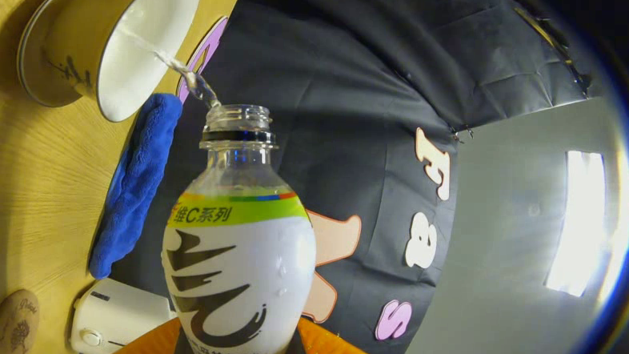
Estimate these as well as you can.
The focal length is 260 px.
(1) Point (404, 184) or point (98, 235): which one is nearer the camera?
Solution: Point (98, 235) is nearer the lens.
(2) Is the distance from the camera to point (251, 98) smaller than the distance from the camera to point (370, 260)?
Solution: yes
(3) Tell me the distance between the camera and point (400, 255).
Solution: Roughly 46.8 in from the viewpoint.
(4) does the camera sit more than 30 in from point (419, 172)
Solution: yes
